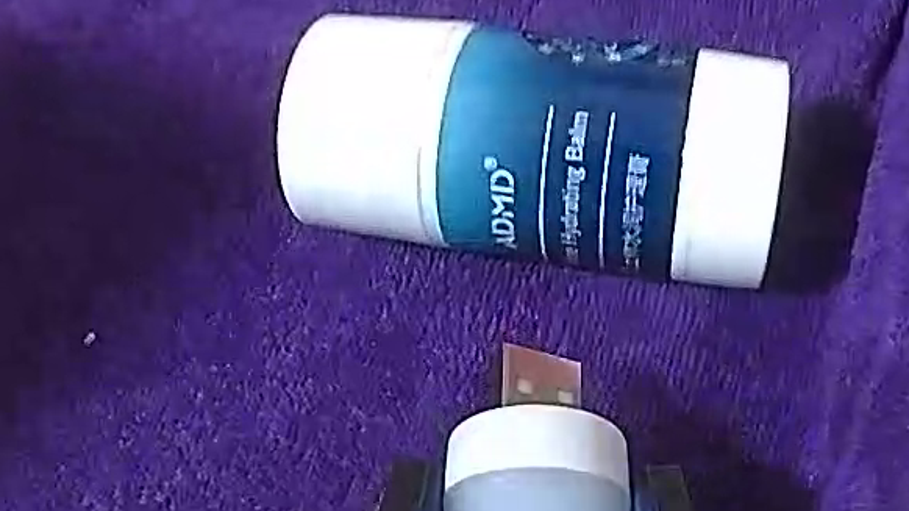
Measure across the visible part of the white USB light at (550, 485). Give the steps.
True size ≈ 2.3 cm
Endpoints: (442, 485), (631, 485)
Size in pixels = 631 - 442 = 189 px
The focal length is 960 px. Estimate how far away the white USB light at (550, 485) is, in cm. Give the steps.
Depth = focal length × true size / size in pixels = 960 × 2.3 / 189 = 11.7 cm
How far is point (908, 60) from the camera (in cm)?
14.1
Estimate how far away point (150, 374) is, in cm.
15.1
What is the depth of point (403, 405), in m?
0.146
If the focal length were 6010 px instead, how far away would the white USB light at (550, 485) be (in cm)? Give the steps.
Depth = focal length × true size / size in pixels = 6010 × 2.3 / 189 = 73.1 cm
